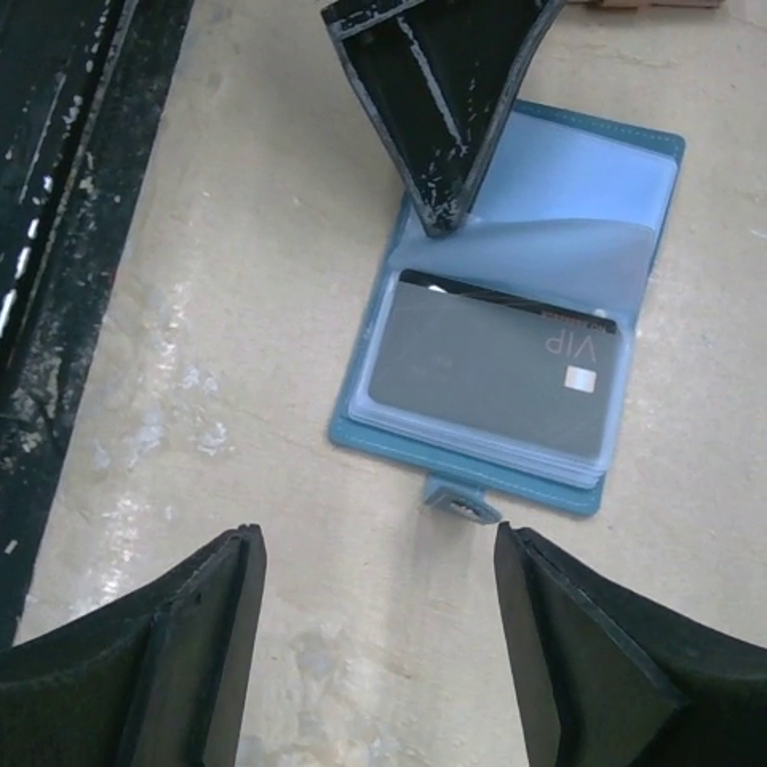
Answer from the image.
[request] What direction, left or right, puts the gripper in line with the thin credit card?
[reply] right
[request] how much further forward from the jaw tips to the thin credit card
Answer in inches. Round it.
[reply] 5
